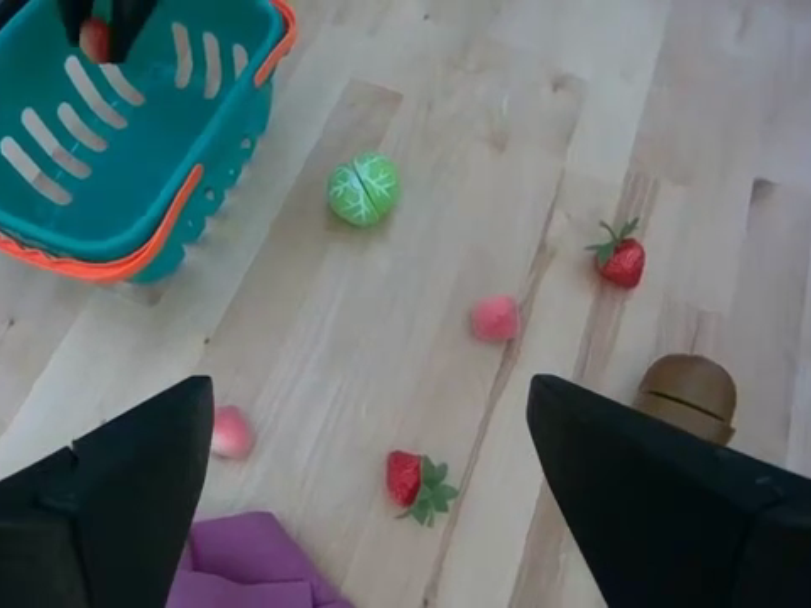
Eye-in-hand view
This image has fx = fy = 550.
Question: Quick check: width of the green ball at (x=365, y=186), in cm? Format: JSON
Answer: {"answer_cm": 5}

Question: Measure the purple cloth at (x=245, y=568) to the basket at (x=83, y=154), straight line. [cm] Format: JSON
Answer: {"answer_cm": 33}

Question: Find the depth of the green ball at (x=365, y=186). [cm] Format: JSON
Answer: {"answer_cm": 37}

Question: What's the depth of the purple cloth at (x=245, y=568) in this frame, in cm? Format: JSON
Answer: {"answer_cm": 31}

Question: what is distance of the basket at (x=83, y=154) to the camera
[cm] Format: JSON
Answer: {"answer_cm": 42}

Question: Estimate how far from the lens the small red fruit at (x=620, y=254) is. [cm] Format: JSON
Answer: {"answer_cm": 37}

